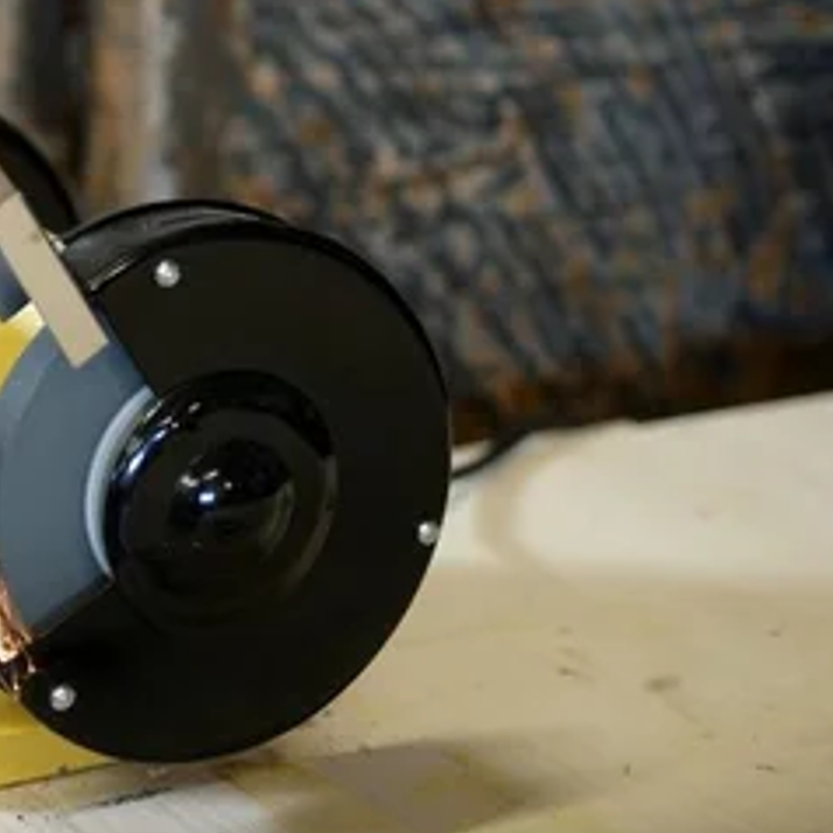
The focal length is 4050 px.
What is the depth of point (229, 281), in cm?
122.9
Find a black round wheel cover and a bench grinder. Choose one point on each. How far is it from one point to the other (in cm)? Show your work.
Black round wheel cover: pixel (372, 449), depth ≈ 126.5 cm
Bench grinder: pixel (22, 407), depth ≈ 121.6 cm
Offset across the image ≈ 11.0 cm
Depth offset = 126.5 - 121.6 = 4.9 cm
Distance = √(offset across the image² + depth offset²) = √(11.0² + 4.9²) = 12.0 cm
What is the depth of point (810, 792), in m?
1.281
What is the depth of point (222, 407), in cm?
122.1
